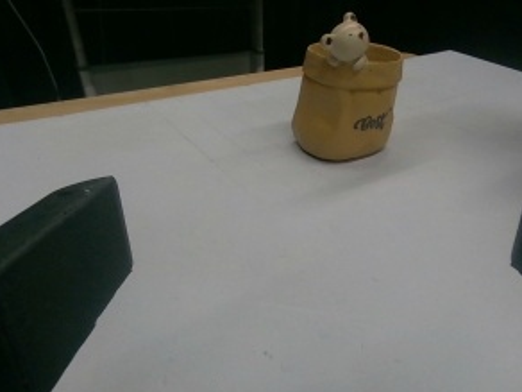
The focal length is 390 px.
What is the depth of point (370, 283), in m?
0.207
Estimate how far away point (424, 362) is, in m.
0.170
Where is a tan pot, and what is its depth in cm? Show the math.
Location: (342, 120)
Endpoints: (301, 92), (392, 110)
Size in the image = sqrt((392 - 301)^2 + (110 - 92)^2) = 93 px
Physical size ≈ 7.4 cm
Depth = focal length * physical size / size in the image = 390 * 7.4 / 93 = 31.0 cm
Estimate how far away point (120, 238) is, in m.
0.083
